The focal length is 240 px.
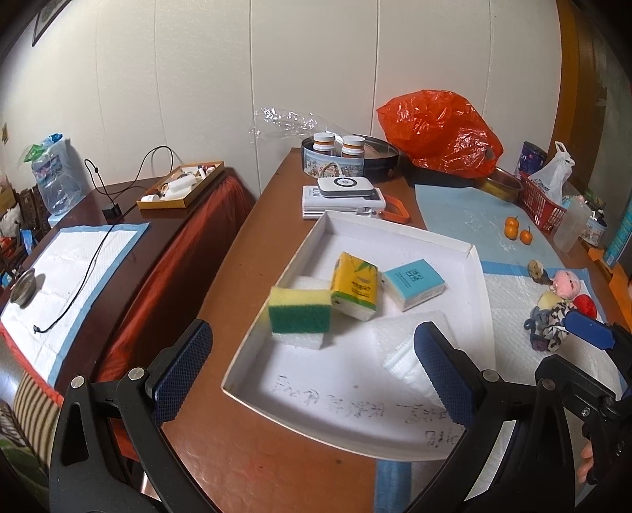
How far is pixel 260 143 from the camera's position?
2.530 feet

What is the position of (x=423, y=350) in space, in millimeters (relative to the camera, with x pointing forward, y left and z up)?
(95, -49, -41)

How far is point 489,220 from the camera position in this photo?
0.461 meters

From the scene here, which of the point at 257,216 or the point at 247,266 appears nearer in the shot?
the point at 247,266

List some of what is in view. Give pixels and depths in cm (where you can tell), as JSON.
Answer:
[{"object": "pink plush", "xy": [567, 282]}, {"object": "folded white cloth", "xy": [403, 361], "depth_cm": 19.7}, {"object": "orange plastic bag", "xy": [439, 130], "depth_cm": 45.8}, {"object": "blue tissue pack", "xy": [413, 283], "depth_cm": 28.0}, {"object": "white box lid tray", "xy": [480, 276], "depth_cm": 27.8}, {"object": "yellow tissue pack", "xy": [354, 285], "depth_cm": 26.9}]

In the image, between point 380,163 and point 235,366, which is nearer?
point 235,366

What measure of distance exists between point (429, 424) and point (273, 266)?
0.284 meters

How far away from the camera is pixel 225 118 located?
0.710 m

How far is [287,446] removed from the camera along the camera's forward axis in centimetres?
17.1

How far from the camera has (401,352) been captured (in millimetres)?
202

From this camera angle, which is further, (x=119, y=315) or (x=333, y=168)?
(x=333, y=168)

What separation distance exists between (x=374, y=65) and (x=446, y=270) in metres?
0.643

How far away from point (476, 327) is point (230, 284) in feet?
1.079

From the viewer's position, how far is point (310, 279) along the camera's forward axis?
30.0cm

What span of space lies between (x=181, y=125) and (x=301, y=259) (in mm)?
804

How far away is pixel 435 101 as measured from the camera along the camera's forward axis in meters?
0.454

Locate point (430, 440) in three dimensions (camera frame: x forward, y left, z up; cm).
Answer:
(16.4, -11.3, -17.6)

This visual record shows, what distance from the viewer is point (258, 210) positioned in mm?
452
